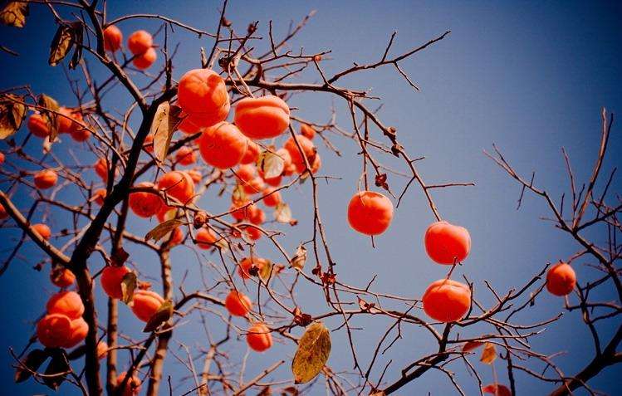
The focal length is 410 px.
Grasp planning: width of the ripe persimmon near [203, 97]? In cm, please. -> 7.5 centimeters
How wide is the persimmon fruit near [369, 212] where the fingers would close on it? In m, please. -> 0.069 meters
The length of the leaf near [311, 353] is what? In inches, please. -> 3.4 inches
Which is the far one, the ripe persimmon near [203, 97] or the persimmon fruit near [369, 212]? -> the persimmon fruit
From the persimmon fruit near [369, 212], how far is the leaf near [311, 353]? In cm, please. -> 21.7 centimeters
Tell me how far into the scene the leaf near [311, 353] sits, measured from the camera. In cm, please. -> 55.6 centimeters
